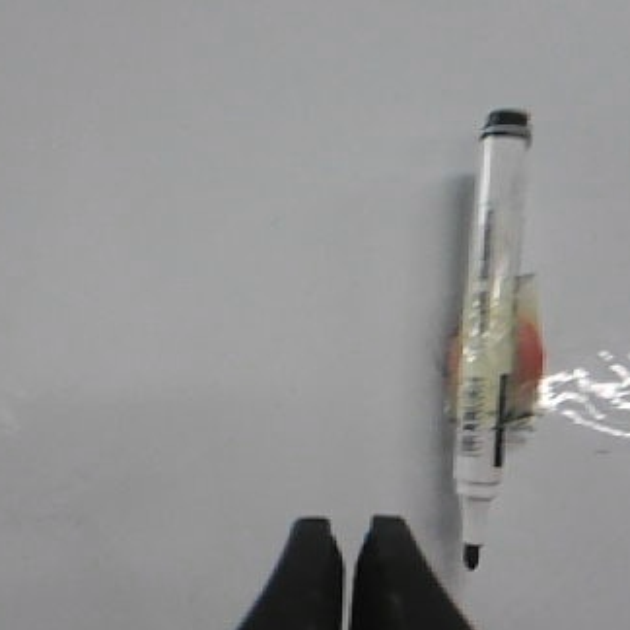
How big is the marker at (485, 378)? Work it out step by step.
True size ≈ 14.1 cm
Opposite edges: (473, 566), (503, 108)
Size in the image = √((503 - 473)² + (566 - 108)²) = 459 px
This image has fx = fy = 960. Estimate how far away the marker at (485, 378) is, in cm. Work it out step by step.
Depth = focal length × true size / size in the image = 960 × 14.1 / 459 = 29.5 cm
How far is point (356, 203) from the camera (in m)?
0.319
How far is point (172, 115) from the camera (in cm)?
32.6
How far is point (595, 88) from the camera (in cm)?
32.1
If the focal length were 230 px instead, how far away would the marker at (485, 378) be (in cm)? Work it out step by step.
Depth = focal length × true size / size in the image = 230 × 14.1 / 459 = 7.1 cm
